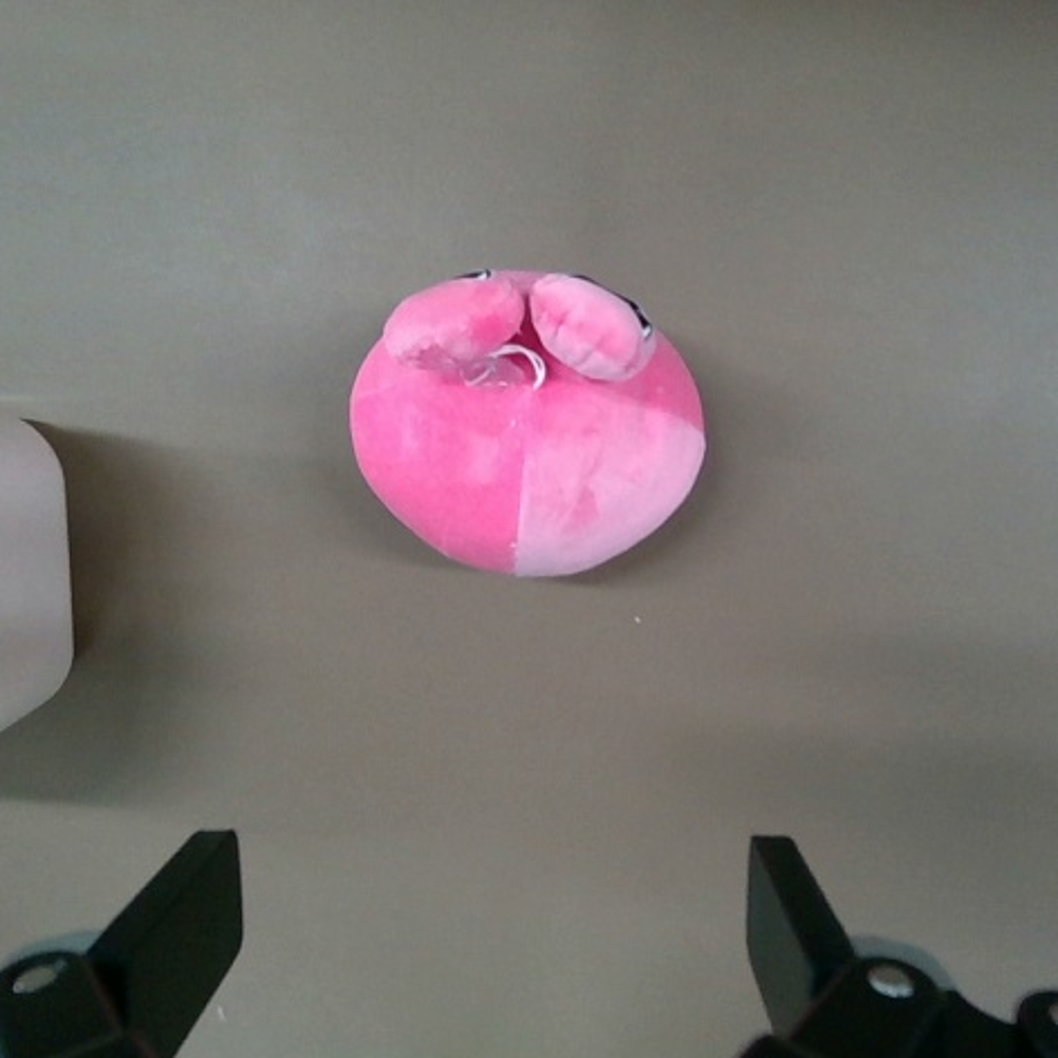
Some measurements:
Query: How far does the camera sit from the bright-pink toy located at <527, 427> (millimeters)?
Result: 394
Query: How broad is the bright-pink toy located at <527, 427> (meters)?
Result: 0.182
